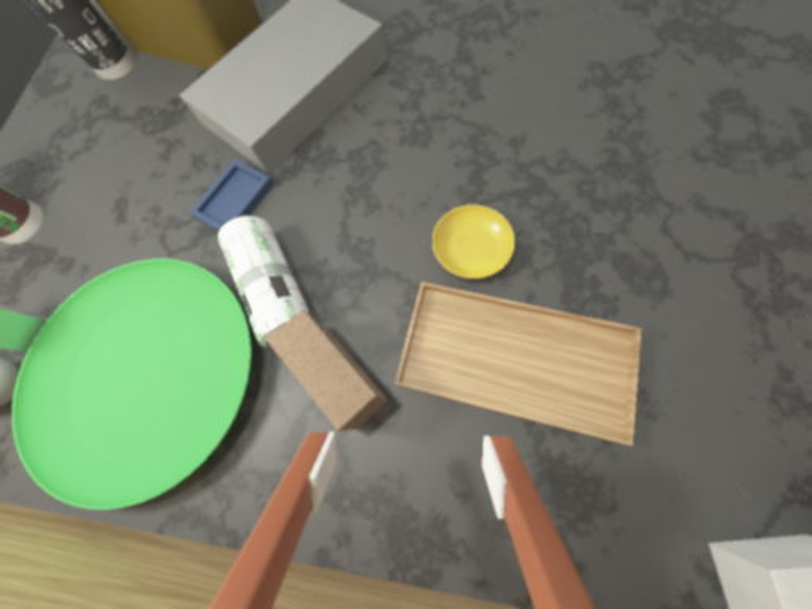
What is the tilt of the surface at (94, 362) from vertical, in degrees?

90°

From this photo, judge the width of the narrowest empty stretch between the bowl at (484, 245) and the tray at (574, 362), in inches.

0.5 inches

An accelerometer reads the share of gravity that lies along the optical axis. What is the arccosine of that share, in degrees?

19°

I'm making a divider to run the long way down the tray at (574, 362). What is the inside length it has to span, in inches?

8.1 inches

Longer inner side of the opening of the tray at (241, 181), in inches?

2.8 inches

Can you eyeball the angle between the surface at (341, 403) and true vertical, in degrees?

90°

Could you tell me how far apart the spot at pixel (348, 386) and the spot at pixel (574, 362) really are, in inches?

8.4 inches

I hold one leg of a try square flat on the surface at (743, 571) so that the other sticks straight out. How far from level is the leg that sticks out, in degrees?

0°

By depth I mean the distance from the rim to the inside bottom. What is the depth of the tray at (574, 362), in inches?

0.5 inches

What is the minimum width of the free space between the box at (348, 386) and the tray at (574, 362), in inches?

0.6 inches

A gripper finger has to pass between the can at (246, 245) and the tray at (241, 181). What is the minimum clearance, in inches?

0.8 inches

